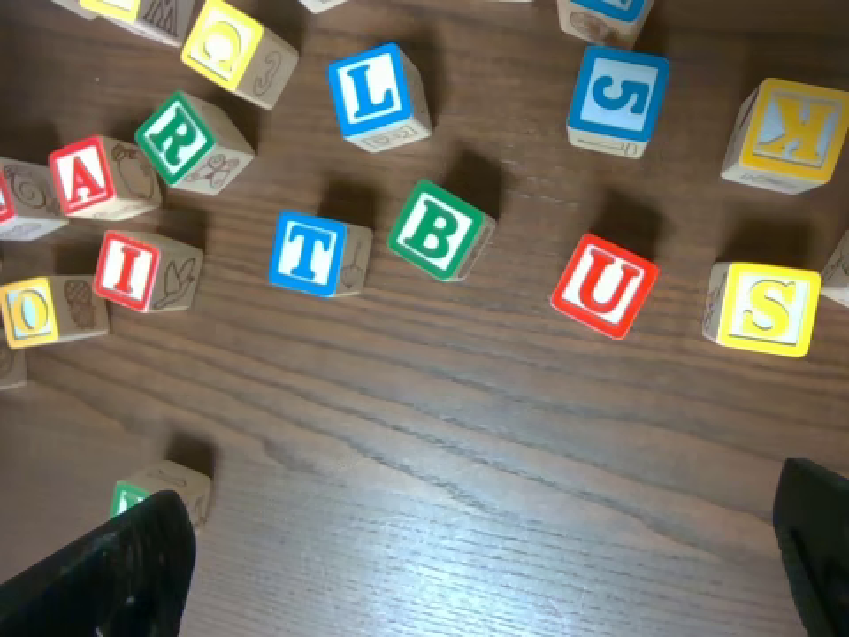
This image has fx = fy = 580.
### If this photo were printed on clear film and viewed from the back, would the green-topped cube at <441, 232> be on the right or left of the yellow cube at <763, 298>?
right

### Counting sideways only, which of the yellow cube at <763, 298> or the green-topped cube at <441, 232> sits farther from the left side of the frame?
the yellow cube

